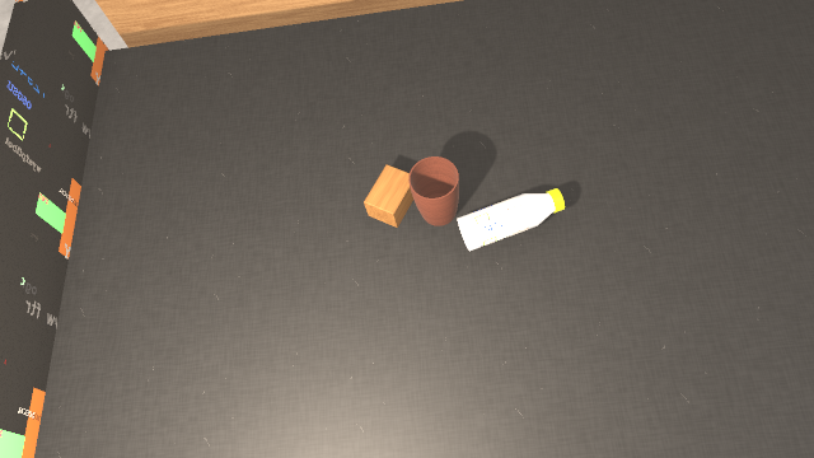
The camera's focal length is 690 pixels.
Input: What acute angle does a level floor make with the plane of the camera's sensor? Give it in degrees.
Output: Roughly 28°
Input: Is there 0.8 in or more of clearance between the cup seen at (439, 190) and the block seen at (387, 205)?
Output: No
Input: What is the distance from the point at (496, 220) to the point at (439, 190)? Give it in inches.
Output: Roughly 4.1 in
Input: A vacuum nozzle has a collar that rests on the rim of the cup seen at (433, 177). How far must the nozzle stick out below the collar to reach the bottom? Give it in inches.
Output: Roughly 3.2 in
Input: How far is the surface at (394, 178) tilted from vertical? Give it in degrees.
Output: Roughly 90°
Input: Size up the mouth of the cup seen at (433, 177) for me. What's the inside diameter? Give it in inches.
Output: Roughly 2.3 in
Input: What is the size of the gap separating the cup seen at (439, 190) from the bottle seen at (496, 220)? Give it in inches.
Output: Roughly 0.4 in
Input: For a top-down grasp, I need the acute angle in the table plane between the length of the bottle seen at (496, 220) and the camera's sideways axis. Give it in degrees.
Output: Roughly 19°
